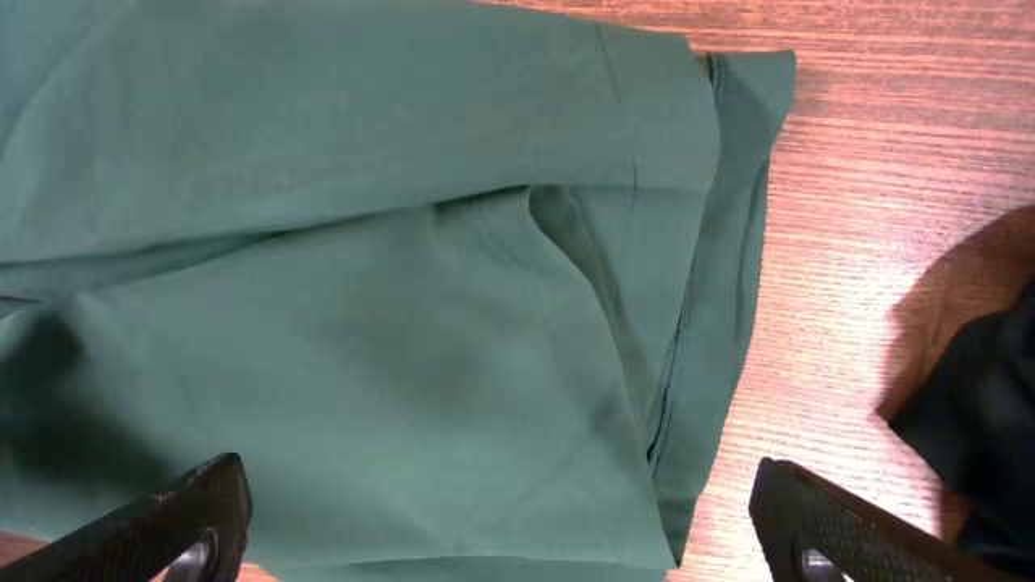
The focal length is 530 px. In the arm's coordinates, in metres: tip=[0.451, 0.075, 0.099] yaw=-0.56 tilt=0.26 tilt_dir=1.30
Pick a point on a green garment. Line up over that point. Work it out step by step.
Green garment: at (382, 215)
Spot straight below the gripper: (533, 340)
Offset right in the image ≈ -0.055 m
Offset up in the image ≈ 0.042 m
Image right, in the arm's axes = (cos(yaw), sin(yaw)) = (cos(-0.56), sin(-0.56)) = (0.847, -0.531)
Image up, in the arm's axes = (-sin(yaw), cos(yaw)) = (0.531, 0.847)
Move = offset right × image right + offset up × image up = -0.055 × (0.847, -0.531) + 0.042 × (0.531, 0.847) = (-0.024, 0.065) m
Goal = tip + move = (0.451, 0.075) + (-0.024, 0.065) = (0.427, 0.140) m
Length of the move = √((-0.024)² + 0.065²) = 0.069 m
Lined up before the move (within 0.02 m)? 0.069 ≥ 0.02, so no
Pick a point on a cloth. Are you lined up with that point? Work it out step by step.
Cloth: at (964, 421)
Spot straight below the gripper: (533, 340)
Offset right in the image ≈ 0.144 m
Offset up in the image ≈ -0.022 m
Image right, in the arm's axes = (cos(yaw), sin(yaw)) = (cos(-0.56), sin(-0.56)) = (0.847, -0.531)
Image up, in the arm's axes = (-sin(yaw), cos(yaw)) = (0.531, 0.847)
Move = offset right × image right + offset up × image up = 0.144 × (0.847, -0.531) + (-0.022) × (0.531, 0.847) = (0.110, -0.095) m
Goal = tip + move = (0.451, 0.075) + (0.110, -0.095) = (0.561, -0.020) m
Length of the move = √(0.110² + (-0.095)²) = 0.145 m
Lined up (within 0.02 m)? 0.145 ≥ 0.02, so no
